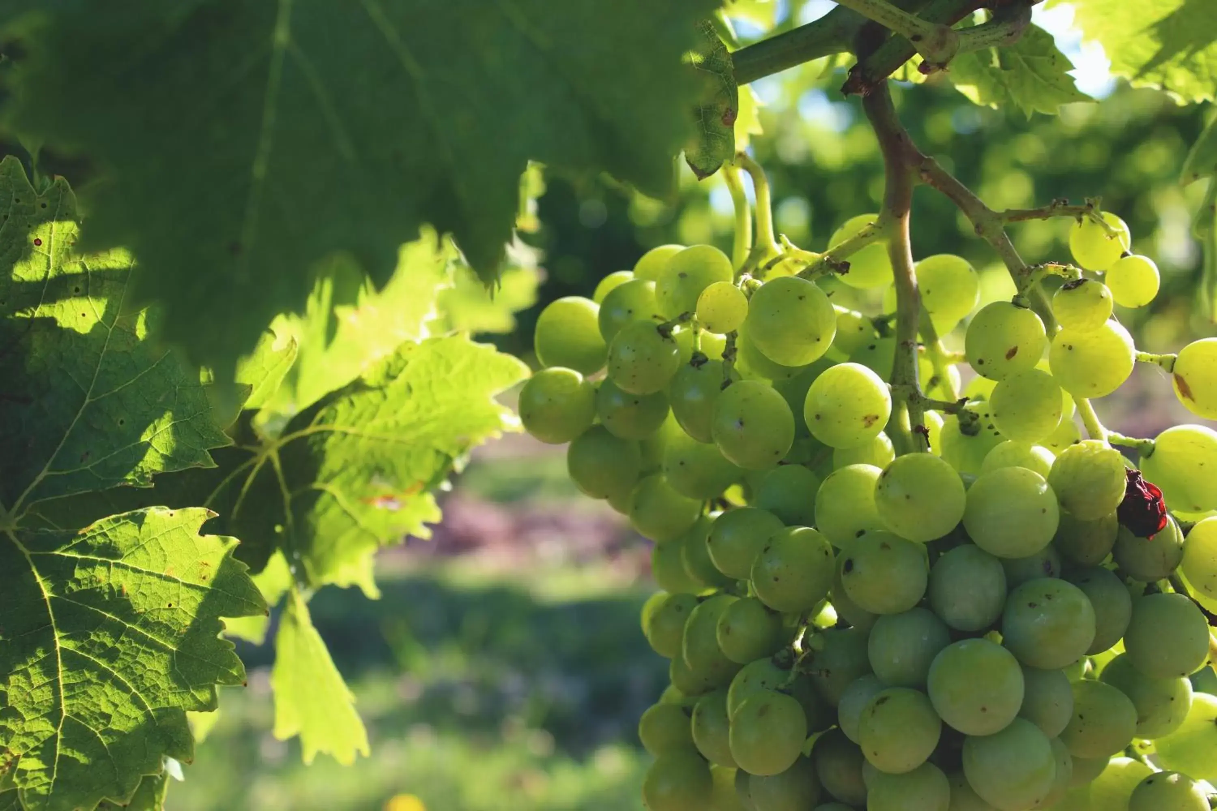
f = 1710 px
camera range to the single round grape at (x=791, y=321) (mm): 301
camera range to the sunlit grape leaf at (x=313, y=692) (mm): 376
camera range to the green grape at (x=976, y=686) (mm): 281
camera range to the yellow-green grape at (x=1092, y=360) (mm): 299
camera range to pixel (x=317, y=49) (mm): 228
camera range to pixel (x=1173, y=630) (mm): 294
